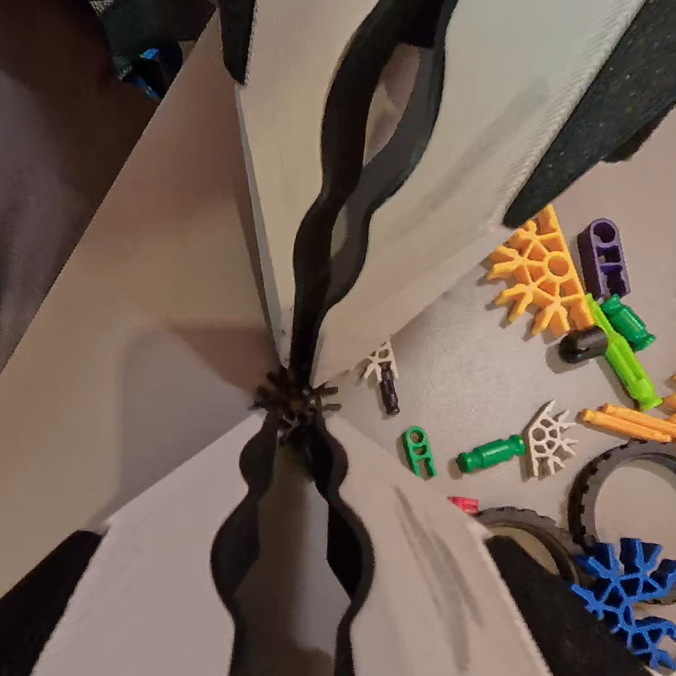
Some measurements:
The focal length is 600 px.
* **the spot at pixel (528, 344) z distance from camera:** 18 cm
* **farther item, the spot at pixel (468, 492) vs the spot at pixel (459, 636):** The spot at pixel (468, 492)
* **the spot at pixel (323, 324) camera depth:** 14 cm
